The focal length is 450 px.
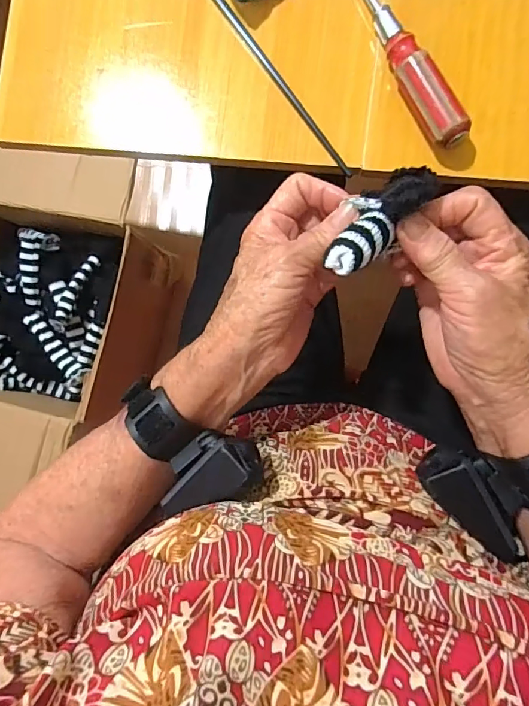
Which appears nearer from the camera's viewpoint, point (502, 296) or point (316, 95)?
point (502, 296)

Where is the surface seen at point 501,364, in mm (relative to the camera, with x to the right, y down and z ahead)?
(128, 6, 252)

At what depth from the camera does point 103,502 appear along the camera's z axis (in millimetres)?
292

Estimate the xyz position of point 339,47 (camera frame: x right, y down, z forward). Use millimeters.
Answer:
(55, -225, 326)

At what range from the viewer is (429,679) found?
0.665 ft

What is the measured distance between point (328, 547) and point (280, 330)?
0.122 m

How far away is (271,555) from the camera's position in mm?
242

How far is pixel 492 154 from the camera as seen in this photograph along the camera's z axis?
1.036 feet

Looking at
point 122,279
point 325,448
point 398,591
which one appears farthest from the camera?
point 122,279

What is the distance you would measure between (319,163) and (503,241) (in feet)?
0.464

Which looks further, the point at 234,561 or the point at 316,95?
the point at 316,95

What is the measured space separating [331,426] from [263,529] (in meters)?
0.109

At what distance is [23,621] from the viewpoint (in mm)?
236

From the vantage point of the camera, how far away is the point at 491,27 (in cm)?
31.6

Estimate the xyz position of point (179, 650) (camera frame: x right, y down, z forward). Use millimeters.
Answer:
(-36, 126, 200)

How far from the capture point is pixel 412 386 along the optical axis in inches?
15.15

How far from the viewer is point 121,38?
1.123 feet

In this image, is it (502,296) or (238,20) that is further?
(238,20)

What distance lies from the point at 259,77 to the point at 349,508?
1.022 feet

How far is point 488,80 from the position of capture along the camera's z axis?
0.314m

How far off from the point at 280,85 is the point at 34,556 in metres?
0.366

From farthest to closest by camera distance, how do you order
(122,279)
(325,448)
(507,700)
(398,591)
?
1. (122,279)
2. (325,448)
3. (398,591)
4. (507,700)

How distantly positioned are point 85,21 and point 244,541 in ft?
1.312
